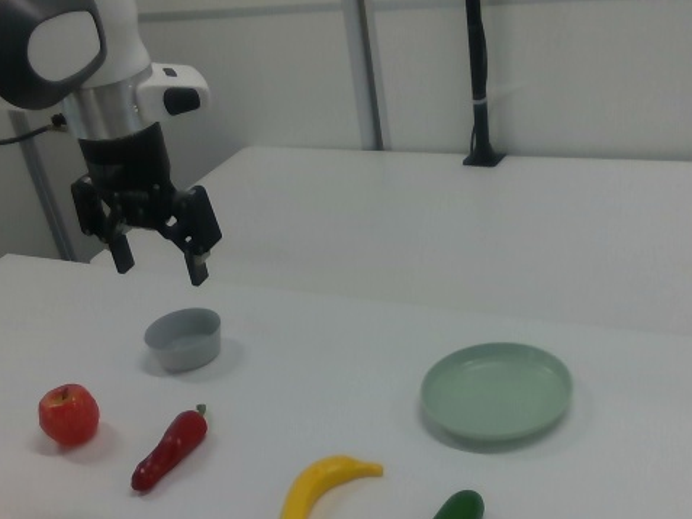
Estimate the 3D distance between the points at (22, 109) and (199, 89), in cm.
16.7
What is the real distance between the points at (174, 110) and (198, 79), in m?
0.037
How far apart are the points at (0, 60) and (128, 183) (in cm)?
18.2
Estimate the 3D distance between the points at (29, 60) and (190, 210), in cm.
21.0
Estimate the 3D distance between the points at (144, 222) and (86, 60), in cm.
19.7
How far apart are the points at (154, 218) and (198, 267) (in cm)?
6.6
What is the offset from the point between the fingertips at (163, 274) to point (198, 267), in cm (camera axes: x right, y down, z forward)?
4.3, -0.4, -3.8
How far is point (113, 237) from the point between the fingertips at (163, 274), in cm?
6.2
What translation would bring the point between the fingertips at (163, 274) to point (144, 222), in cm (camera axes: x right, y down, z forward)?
-0.7, -4.7, -5.2
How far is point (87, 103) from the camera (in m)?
0.754
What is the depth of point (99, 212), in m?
0.905
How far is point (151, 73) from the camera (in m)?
0.786
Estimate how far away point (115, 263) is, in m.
0.915
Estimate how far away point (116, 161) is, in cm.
79.5
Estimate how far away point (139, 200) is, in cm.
84.4
